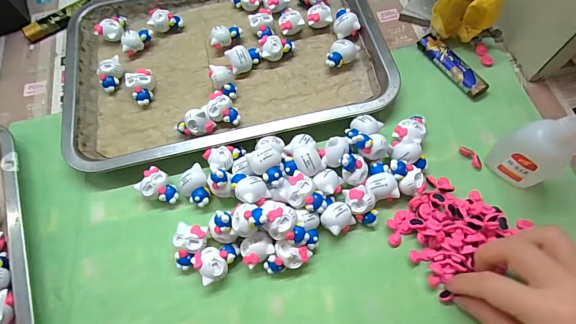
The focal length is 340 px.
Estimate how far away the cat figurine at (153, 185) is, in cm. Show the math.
Endpoints: (143, 173), (178, 198)
Physical span: about 3.7 cm
Span in pixels = sqrt((178 - 143)^2 + (198 - 173)^2) = 43 px
Distance from the camera = focal length * physical span / span in pixels = 340 * 3.7 / 43 = 29.3 cm
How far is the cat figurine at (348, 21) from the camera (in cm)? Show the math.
Endpoints: (344, 8), (344, 38)
Physical span: about 3.1 cm
Span in pixels = 38 - 8 = 30 px
Distance from the camera = focal length * physical span / span in pixels = 340 * 3.1 / 30 = 35.1 cm
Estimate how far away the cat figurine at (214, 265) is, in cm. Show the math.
Endpoints: (194, 269), (236, 246)
Physical span: about 3.7 cm
Span in pixels = sqrt((236 - 194)^2 + (269 - 246)^2) = 48 px
Distance from the camera = focal length * physical span / span in pixels = 340 * 3.7 / 48 = 26.2 cm
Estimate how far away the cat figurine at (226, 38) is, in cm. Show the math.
Endpoints: (210, 35), (241, 35)
Physical span: about 3.2 cm
Span in pixels = 241 - 210 = 31 px
Distance from the camera = focal length * physical span / span in pixels = 340 * 3.2 / 31 = 35.1 cm
